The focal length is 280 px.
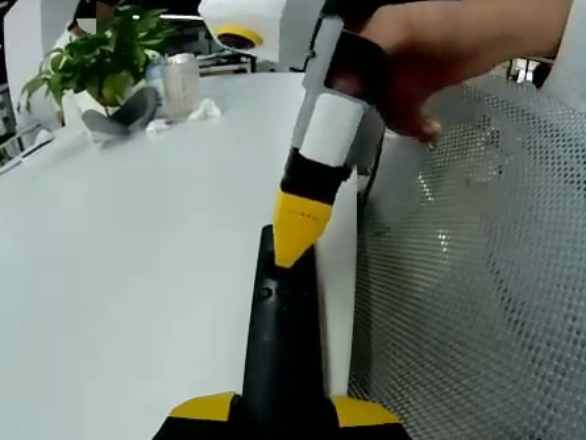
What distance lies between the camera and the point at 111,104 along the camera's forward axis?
492mm

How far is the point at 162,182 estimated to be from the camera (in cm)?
30.2

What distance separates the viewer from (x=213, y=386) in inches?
4.77

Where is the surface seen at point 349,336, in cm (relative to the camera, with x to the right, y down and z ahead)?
(3.3, 6.6, 14.8)

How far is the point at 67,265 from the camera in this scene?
0.619ft

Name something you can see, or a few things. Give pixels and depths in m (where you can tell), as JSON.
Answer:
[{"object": "black remote control", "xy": [279, 352], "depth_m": 0.120}, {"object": "potted plant", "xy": [102, 55], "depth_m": 0.398}, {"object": "white mesh chair", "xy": [508, 312]}, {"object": "cup", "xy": [178, 86], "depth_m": 0.501}, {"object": "white table", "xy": [75, 299], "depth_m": 0.159}]

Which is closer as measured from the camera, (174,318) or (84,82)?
(174,318)

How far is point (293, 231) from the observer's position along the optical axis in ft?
0.507

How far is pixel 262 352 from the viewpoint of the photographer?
0.402ft

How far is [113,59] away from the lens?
425mm

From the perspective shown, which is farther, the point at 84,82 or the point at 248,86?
the point at 248,86

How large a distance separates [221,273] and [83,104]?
0.630 m

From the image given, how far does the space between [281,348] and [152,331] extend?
0.280 feet

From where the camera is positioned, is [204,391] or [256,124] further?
[256,124]

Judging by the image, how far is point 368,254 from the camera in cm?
22.2

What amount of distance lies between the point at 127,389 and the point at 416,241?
0.208m

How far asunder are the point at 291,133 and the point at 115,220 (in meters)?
0.291

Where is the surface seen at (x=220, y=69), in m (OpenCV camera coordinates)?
(-0.605, -1.316, 2.090)
